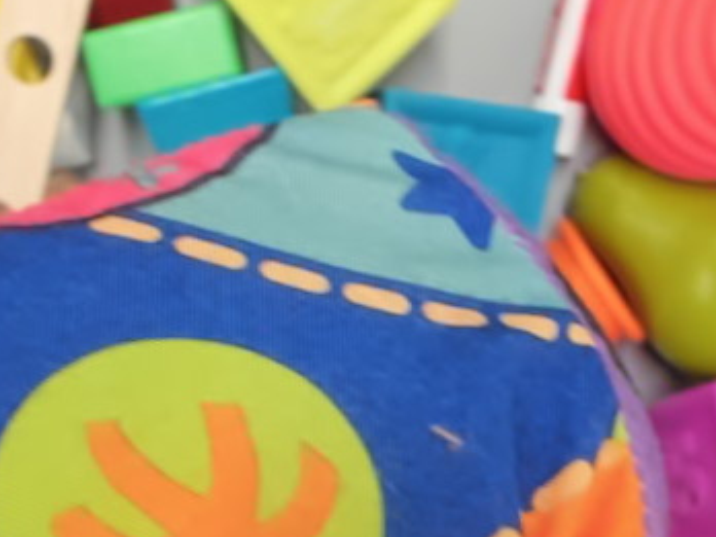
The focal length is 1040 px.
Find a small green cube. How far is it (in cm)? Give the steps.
Position in the image: (182, 48)
Opposite edges: (89, 73), (235, 37)
Apparent size = √((235 − 89)² + (73 − 37)²) = 150 px
True size ≈ 4.6 cm
Depth = focal length × true size ÷ apparent size = 1040 × 4.6 ÷ 150 = 31.9 cm
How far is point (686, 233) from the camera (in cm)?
33.5
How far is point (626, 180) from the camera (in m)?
0.348
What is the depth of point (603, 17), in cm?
32.7
